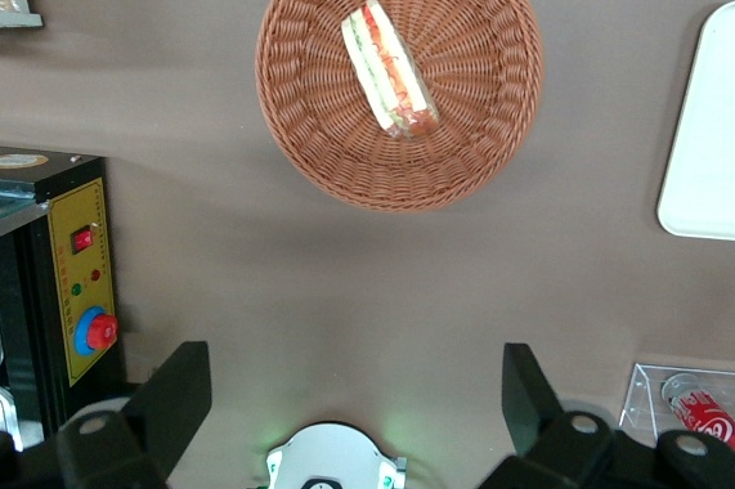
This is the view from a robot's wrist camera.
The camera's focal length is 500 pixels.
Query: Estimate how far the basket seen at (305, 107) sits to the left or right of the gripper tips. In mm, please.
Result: 89 millimetres to the left, roughly.
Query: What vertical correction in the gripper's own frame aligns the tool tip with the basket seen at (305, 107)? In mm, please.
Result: It's 78 millimetres up.
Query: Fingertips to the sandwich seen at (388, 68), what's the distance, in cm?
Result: 34.5 centimetres from the fingertips.
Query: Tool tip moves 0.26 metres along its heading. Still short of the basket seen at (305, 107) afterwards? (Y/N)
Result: Y
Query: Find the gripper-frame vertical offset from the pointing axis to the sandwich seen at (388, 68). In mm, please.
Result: Move 114 millimetres up.
